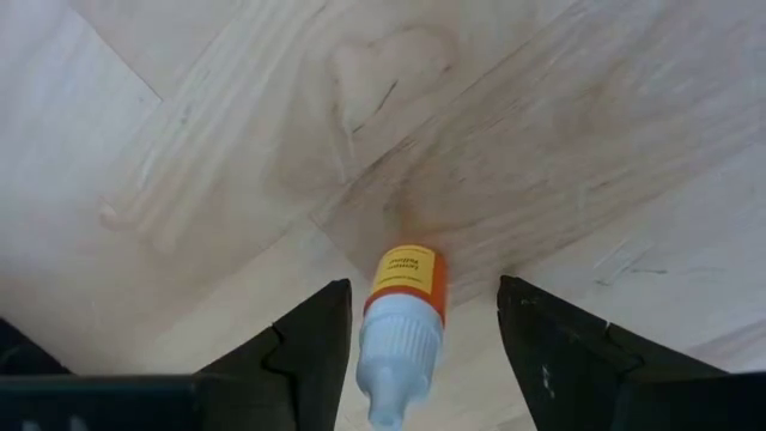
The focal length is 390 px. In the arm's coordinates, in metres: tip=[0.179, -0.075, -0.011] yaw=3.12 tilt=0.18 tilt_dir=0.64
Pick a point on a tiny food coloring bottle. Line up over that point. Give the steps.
Tiny food coloring bottle: pixel (406, 314)
Where the gripper would land: (422, 287)
Offset right in the image ≈ -0.002 m
Offset up in the image ≈ 0.009 m (measured parallel to the ground, though from here the point appears below the landing spot)
Image right, in the arm's axes = (cos(yaw), sin(yaw)) = (cos(3.12), sin(3.12)) = (-1.000, 0.022)
Image up, in the arm's axes = (-sin(yaw), cos(yaw)) = (-0.022, -1.000)
Move = offset right × image right + offset up × image up = -0.002 × (-1.000, 0.022) + 0.009 × (-0.022, -1.000) = (0.002, -0.009) m
Target = tip + move = (0.179, -0.075) + (0.002, -0.009) = (0.181, -0.084) m
Distance to move = √(0.002² + (-0.009)²) = 0.009 m
Lined up before moving (within 0.02 m)? 0.009 < 0.02, so yes
